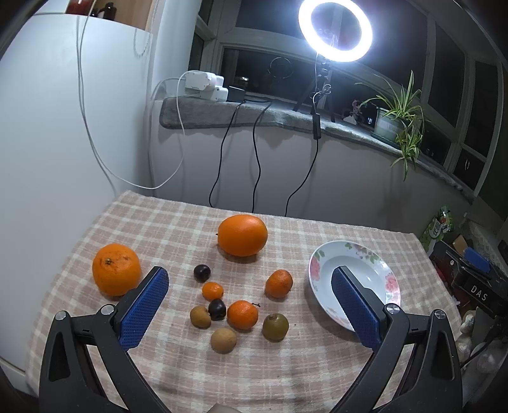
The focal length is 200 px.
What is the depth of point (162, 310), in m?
0.207
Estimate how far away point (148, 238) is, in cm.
29.8
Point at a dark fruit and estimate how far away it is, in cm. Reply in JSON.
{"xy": [216, 307], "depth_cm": 20.9}
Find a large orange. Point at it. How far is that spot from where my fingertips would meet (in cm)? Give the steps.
Where the fingertips would meet: pixel (249, 262), depth ≈ 13.1 cm
Large orange: pixel (242, 235), depth ≈ 27.5 cm
Ahead = object depth − fingertip depth = 27.5 − 13.1 = 14.4 cm
Right of the fingertips ≈ -1.1 cm
Down from the fingertips ≈ 0.0 cm
Straight-line distance = √(ahead² + right² + down²) = √(14.4² + (-1.1)² + 0.0²) = 14.4 cm
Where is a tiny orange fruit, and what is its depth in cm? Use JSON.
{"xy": [279, 283], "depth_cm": 23.8}
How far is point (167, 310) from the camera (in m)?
0.209
